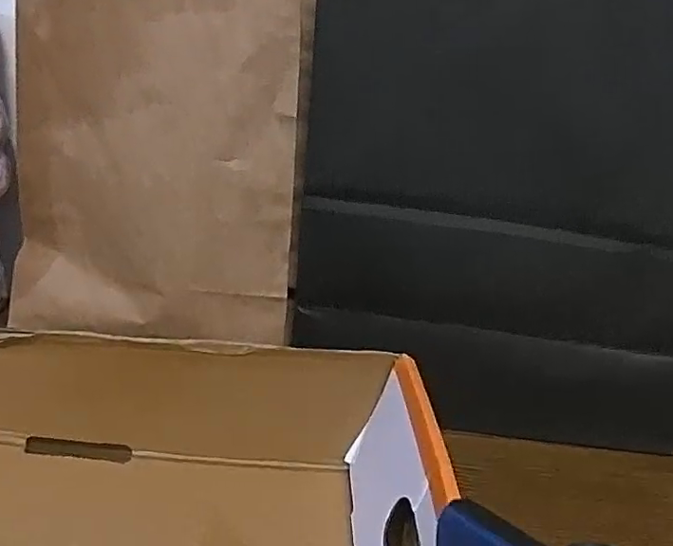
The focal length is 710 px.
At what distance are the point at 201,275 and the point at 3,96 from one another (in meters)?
0.22

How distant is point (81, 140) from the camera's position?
441 mm

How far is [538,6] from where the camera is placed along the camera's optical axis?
345 mm

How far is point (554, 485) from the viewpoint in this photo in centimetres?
36.9

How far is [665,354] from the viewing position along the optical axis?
389 mm

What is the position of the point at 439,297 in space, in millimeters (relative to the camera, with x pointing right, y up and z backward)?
(59, -13, -396)

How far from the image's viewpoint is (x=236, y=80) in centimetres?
41.6

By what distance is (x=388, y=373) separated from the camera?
342mm

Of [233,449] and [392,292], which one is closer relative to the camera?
[233,449]

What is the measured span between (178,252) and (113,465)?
5.94 inches

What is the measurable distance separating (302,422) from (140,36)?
25.7cm

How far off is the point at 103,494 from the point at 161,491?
0.03m

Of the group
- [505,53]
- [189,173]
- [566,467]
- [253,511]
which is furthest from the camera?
[189,173]

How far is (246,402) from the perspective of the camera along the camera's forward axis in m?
0.34

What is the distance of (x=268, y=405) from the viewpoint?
0.35 meters

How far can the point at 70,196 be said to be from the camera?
455 millimetres

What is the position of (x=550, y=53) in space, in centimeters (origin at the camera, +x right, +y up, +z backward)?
(11.6, 11.6, -35.1)

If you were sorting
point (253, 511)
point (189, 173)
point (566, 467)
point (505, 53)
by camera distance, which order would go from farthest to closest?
point (189, 173) > point (566, 467) > point (505, 53) > point (253, 511)

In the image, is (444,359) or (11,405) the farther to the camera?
(444,359)

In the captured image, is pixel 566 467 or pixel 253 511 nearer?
pixel 253 511

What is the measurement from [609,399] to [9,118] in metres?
0.46

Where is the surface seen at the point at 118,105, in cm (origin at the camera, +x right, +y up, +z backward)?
(-13.6, 10.9, -42.8)

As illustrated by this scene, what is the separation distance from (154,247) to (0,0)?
0.24 m
